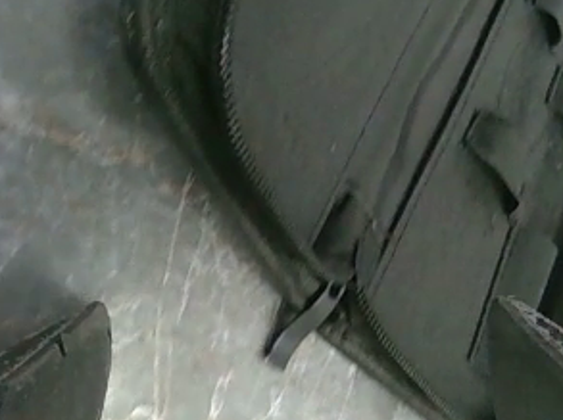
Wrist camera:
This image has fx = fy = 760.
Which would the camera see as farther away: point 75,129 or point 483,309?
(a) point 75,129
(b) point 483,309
(b) point 483,309

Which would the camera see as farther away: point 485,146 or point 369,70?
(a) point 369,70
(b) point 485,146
(b) point 485,146

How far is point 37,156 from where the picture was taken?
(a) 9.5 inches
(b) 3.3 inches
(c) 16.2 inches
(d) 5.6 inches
(d) 5.6 inches

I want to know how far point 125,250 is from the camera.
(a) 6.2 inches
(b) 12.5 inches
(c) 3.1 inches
(a) 6.2 inches

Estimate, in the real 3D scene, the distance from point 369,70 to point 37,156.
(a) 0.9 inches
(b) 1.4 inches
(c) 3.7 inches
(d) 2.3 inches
(c) 3.7 inches

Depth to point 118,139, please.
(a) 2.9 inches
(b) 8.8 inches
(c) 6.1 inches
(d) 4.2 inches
(c) 6.1 inches

